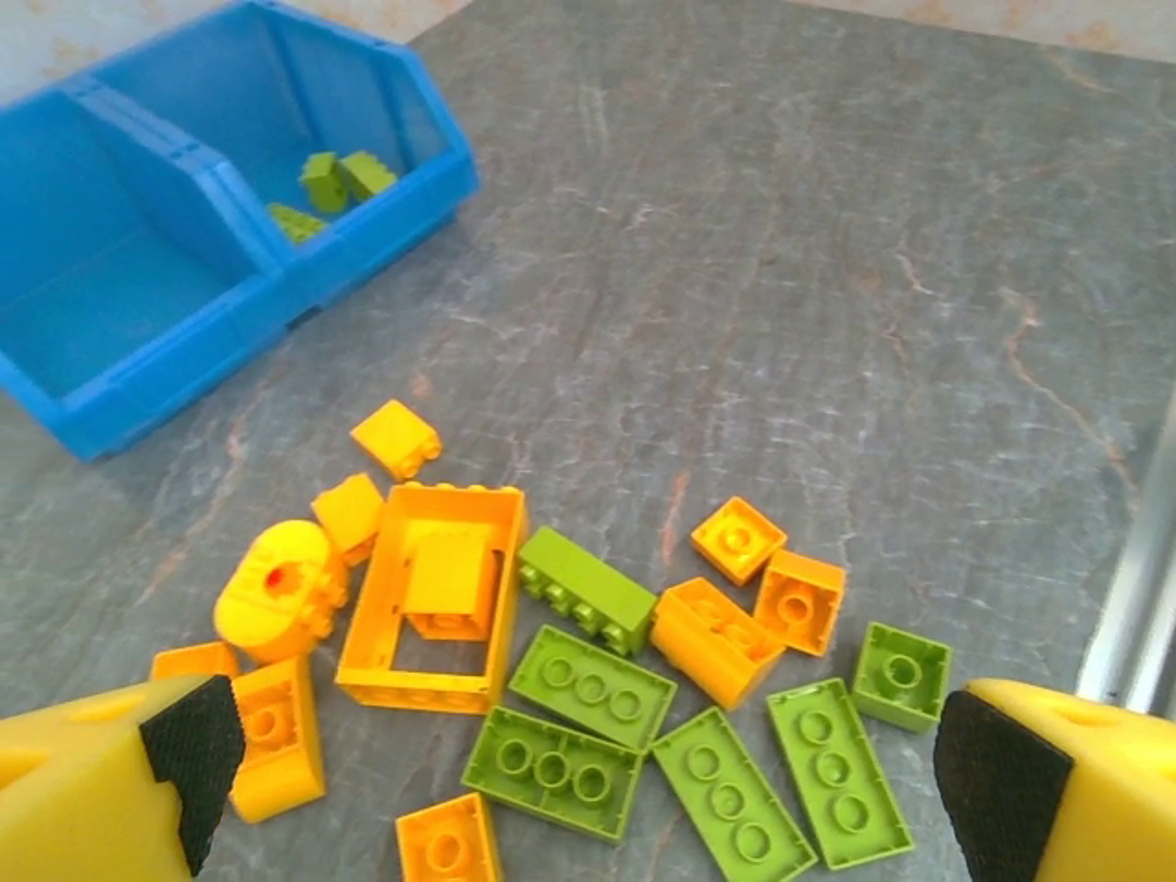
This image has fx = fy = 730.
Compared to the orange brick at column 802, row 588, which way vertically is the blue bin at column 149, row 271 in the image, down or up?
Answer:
up
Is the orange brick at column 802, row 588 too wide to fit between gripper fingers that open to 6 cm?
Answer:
No
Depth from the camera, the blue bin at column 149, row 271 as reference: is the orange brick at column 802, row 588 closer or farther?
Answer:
closer
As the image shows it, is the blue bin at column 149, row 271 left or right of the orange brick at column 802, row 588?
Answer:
left
